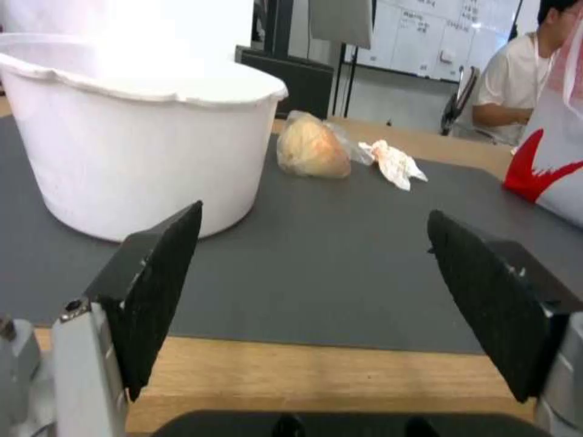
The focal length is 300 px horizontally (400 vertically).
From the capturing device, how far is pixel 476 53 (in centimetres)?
305.3

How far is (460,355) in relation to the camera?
19.7 cm

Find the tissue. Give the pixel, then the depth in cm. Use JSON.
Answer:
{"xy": [395, 164], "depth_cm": 43.2}

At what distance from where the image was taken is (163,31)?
67.0cm

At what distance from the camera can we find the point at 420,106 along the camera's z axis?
10.874ft

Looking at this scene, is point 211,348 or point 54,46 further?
point 54,46

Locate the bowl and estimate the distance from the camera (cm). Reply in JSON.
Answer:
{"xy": [139, 133], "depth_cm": 17.8}

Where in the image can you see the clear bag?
[313, 147]

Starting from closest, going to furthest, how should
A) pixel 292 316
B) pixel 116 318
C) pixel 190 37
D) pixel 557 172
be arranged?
pixel 116 318 < pixel 292 316 < pixel 557 172 < pixel 190 37

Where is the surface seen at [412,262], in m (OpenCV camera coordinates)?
(0.113, 0.030, 0.274)

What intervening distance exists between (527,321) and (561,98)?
49.6 cm

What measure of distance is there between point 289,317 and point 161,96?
0.131 m

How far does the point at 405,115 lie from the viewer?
3.326m

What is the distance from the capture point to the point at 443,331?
211 mm

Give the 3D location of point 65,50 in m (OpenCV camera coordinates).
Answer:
(-0.211, -0.119, 0.271)

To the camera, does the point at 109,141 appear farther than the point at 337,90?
No

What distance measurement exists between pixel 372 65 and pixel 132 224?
310.2cm

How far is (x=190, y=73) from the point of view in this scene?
1.114 feet

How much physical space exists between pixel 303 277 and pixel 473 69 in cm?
242.6

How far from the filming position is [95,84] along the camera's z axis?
0.522 ft
